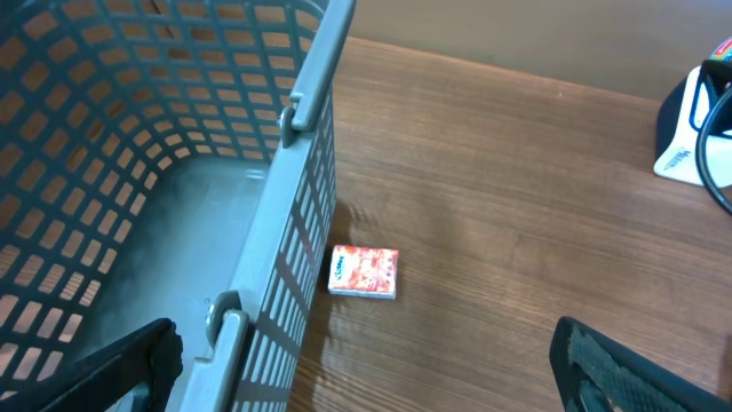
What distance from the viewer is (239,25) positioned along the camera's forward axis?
1.025ft

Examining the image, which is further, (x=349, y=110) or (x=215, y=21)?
(x=349, y=110)

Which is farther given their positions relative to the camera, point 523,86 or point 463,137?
point 523,86

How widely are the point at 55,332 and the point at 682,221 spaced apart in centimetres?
69.7

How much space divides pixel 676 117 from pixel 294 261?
1.600 feet

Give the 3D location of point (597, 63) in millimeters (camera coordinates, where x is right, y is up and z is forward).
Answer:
(343, 213, 545)

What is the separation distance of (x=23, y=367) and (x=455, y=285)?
0.43 meters

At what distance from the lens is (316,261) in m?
0.36

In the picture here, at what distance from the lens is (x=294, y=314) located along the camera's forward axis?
29.5 cm

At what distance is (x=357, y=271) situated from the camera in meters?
0.41

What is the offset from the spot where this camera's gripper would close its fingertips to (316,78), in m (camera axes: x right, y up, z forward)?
(-0.026, 0.101, 0.100)

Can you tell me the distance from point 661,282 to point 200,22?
54.1cm

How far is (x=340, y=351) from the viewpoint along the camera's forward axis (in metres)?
0.39

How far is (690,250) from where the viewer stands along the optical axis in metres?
0.43

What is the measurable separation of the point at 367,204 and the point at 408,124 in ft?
0.48

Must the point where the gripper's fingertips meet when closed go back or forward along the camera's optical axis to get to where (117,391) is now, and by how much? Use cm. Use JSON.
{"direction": "back", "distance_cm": 2.3}

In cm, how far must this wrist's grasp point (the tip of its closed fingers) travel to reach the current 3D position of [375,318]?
32.6

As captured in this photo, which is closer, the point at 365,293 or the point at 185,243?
the point at 365,293

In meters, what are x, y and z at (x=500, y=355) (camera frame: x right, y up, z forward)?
(0.139, -0.154, 0.383)

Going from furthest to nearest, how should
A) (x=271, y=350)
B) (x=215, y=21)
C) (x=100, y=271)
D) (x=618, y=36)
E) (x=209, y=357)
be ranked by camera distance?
1. (x=618, y=36)
2. (x=100, y=271)
3. (x=215, y=21)
4. (x=271, y=350)
5. (x=209, y=357)

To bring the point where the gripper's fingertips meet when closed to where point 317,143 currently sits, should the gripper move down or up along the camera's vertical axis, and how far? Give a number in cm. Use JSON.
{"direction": "up", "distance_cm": 8.0}

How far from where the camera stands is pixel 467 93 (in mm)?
568

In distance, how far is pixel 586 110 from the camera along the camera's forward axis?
53.8 cm

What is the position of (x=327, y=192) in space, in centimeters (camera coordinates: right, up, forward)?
(-3.8, 1.4, 36.4)

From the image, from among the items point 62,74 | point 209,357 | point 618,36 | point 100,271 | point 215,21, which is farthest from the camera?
point 618,36

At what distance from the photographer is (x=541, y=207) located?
46.4 cm

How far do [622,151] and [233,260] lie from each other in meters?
0.52
